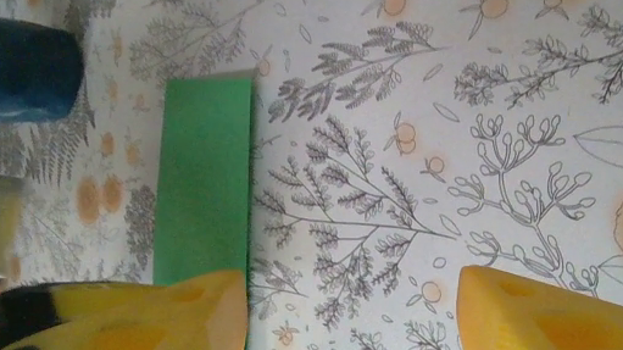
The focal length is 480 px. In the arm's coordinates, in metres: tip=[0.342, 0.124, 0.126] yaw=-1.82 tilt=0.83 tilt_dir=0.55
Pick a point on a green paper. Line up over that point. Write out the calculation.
Green paper: at (202, 209)
Going straight down, the gripper lands at: (531, 225)
Offset right in the picture ~ -0.199 m
Offset up in the picture ~ -0.003 m
Picture right, in the arm's axes = (cos(yaw), sin(yaw)) = (cos(-1.82), sin(-1.82)) = (-0.247, -0.969)
Picture up, in the arm's axes = (-sin(yaw), cos(yaw)) = (0.969, -0.247)
Move = offset right * picture right + offset up * picture up = -0.199 * (-0.247, -0.969) + (-0.003) * (0.969, -0.247) = (0.046, 0.194) m
New position = tip + move = (0.342, 0.124) + (0.046, 0.194) = (0.388, 0.318) m
Length of the move = sqrt(0.046**2 + 0.194**2) = 0.199 m
Lined up already (within 0.02 m)? 0.199 >= 0.02, so no
